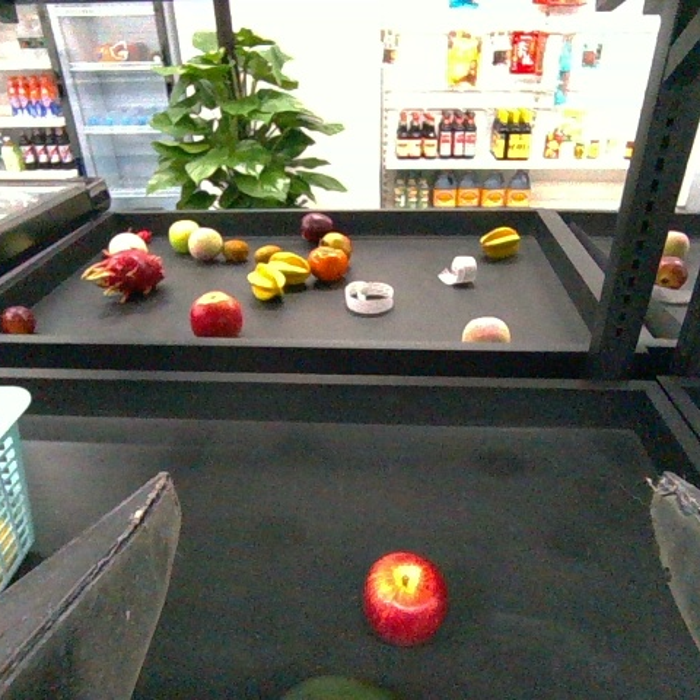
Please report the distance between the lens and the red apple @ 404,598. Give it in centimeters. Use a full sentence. The distance between the lens and the red apple @ 404,598 is 52.6 cm.
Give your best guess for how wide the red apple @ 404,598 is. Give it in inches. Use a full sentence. The red apple @ 404,598 is roughly 3.0 in across.
